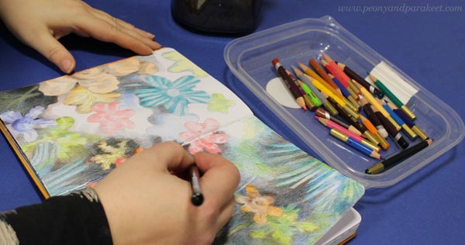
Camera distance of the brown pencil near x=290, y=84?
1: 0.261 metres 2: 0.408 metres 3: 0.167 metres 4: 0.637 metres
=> 4
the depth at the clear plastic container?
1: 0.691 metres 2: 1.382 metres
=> 1
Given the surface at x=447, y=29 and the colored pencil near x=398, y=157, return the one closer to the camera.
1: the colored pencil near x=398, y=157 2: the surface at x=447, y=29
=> 1
